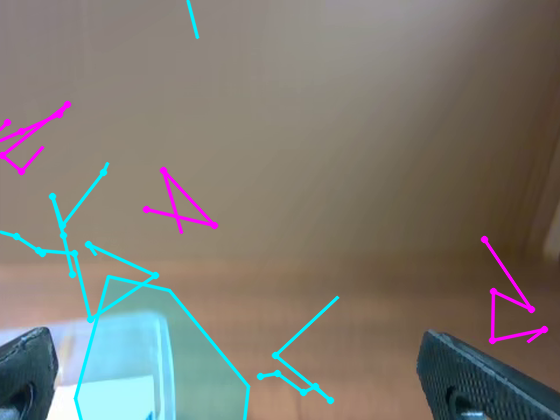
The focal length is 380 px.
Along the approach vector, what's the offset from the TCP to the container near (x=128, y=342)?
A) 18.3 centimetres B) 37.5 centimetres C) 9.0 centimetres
A
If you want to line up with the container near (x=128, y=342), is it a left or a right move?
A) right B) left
B
